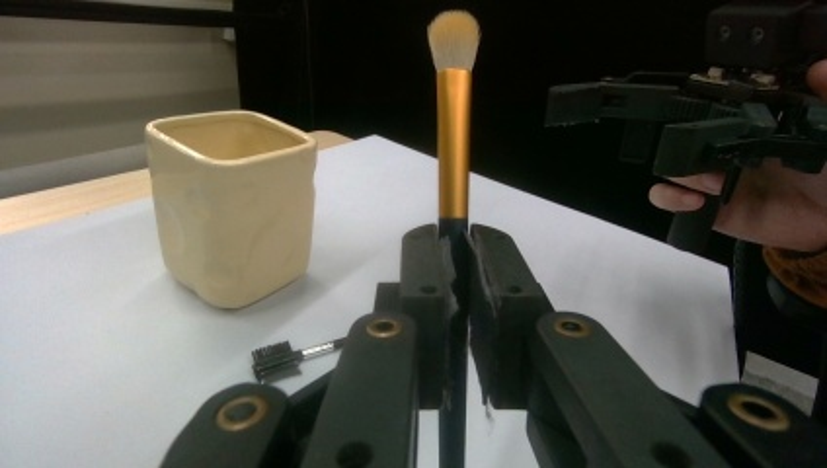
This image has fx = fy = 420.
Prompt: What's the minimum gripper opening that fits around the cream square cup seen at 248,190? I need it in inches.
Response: 3.9 inches.

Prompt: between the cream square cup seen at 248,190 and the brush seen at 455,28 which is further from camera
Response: The cream square cup.

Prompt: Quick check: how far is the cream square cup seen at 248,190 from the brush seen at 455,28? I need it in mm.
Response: 189 millimeters.

